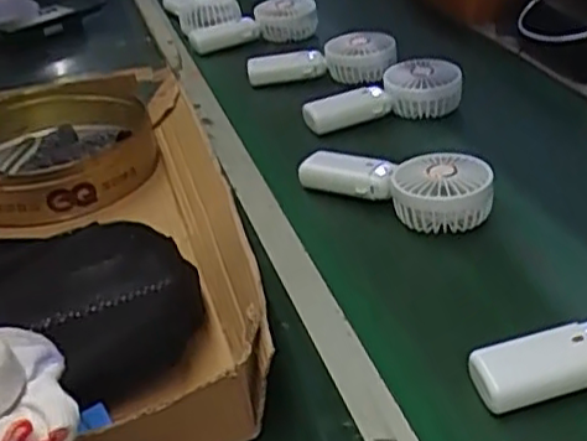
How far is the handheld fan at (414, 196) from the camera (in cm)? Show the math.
Opposite edges: (300, 184), (493, 185)
Real size ≈ 17.7 cm
Size in the image = √((493 - 300)² + (185 - 184)²) = 193 px
Focal length ≈ 770 px
Distance from the camera = focal length · real size / size in the image = 770 · 17.7 / 193 = 70.6 cm
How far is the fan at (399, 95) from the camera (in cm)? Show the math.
Opposite edges: (301, 107), (462, 83)
Real size ≈ 18.8 cm
Size in the image = √((462 - 301)² + (107 - 83)²) = 163 px
Distance from the camera = focal length · real size / size in the image = 770 · 18.8 / 163 = 88.8 cm
